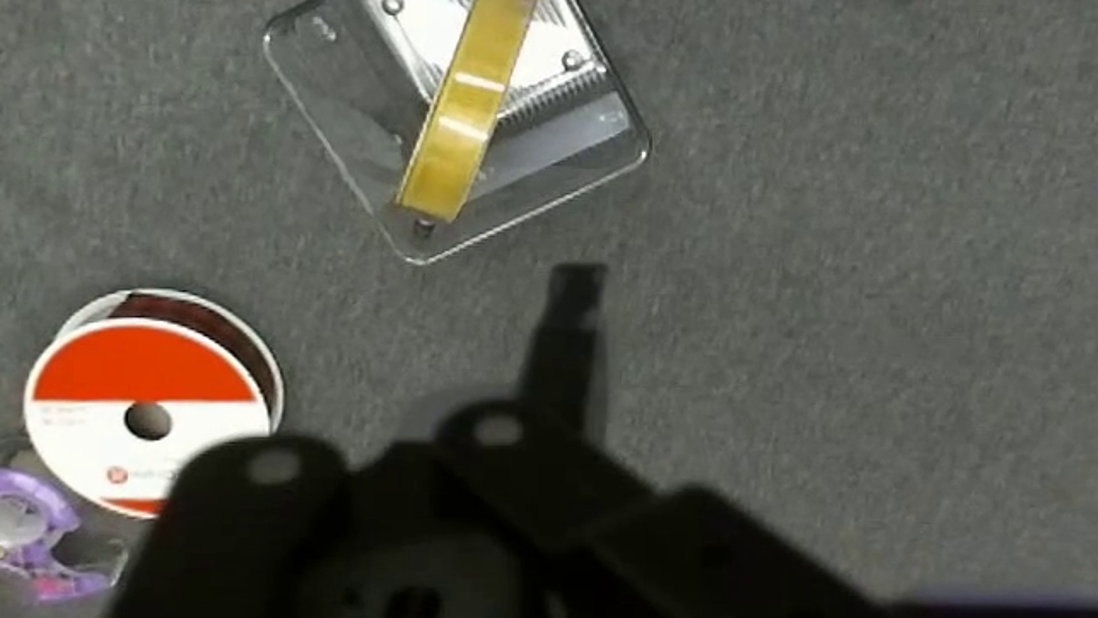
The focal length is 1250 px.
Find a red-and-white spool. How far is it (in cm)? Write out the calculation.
Pixel: (156, 376)
Opposite edges: (46, 463), (242, 322)
Size in the image = √((242 - 46)² + (463 - 322)²) = 241 px
Physical size ≈ 10.3 cm
Distance from the camera = focal length · physical size / size in the image = 1250 · 10.3 / 241 = 53.4 cm
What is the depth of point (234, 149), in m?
0.510
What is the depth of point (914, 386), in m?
0.564
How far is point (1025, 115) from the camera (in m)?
0.515
